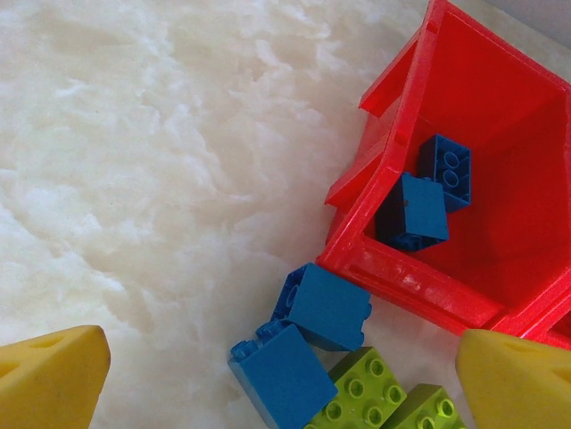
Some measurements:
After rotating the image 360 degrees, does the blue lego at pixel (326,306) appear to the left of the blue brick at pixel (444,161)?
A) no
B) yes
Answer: B
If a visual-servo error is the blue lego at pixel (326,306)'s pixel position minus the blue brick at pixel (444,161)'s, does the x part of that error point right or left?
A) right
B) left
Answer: B
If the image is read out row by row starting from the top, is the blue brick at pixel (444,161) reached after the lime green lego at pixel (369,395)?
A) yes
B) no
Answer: B
